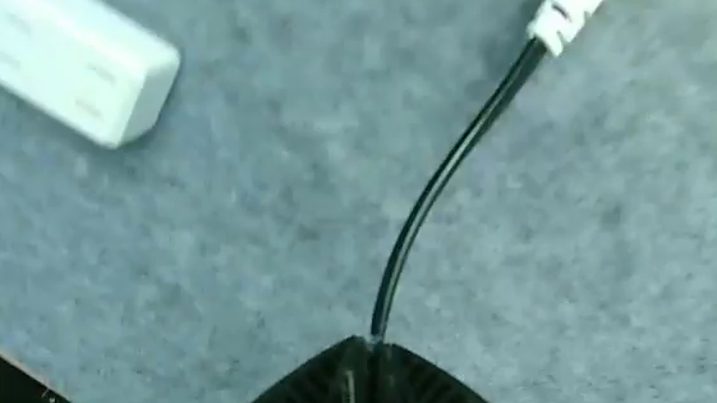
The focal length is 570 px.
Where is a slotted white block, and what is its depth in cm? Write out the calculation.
Pixel: (77, 67)
Edge pixels: (35, 106), (98, 0)
Size in the image = sqrt((98 - 35)**2 + (106 - 0)**2) = 123 px
Actual size ~ 3.1 cm
Distance from the camera = focal length * actual size / size in the image = 570 * 3.1 / 123 = 14.4 cm
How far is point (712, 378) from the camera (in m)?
0.198
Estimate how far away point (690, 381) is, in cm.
20.0
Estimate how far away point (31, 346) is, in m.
0.222
